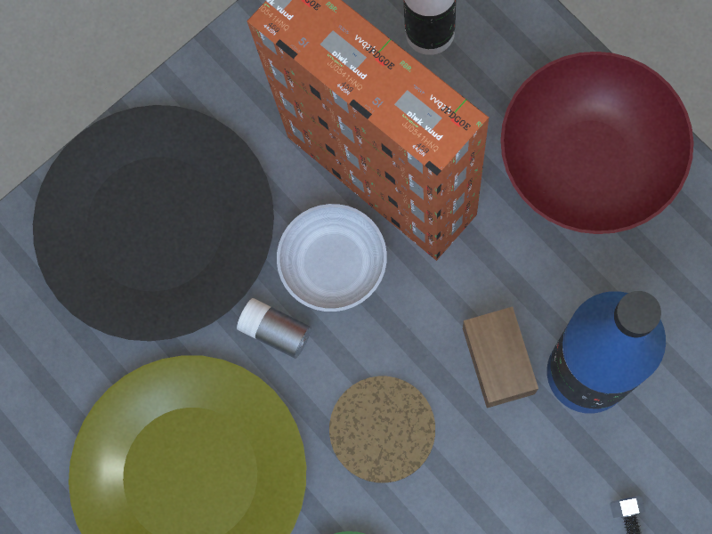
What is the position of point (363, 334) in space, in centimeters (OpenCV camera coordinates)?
(0.7, 6.3, 120.3)

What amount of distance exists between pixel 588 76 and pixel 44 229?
0.536 m

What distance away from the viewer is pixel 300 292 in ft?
3.941

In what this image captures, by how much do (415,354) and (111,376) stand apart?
0.933ft

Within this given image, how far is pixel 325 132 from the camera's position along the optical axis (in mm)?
1100

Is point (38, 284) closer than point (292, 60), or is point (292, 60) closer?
point (292, 60)

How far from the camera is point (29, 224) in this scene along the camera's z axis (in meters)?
1.246

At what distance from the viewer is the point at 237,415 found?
1.187 meters

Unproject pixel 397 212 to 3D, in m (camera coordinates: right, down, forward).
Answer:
(0.037, -0.049, 1.158)

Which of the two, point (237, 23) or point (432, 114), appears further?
point (237, 23)

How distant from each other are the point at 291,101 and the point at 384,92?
0.160 meters

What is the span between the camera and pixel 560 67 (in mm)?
1206

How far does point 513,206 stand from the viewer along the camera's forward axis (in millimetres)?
1221

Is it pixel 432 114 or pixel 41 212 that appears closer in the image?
pixel 432 114

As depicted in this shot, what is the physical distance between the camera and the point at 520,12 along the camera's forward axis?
4.143ft

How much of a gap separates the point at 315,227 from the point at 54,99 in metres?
1.201

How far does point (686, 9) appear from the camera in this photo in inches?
88.56

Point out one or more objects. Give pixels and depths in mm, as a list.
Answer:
- coaster [382,429]: 1179 mm
- plate [153,222]: 1235 mm
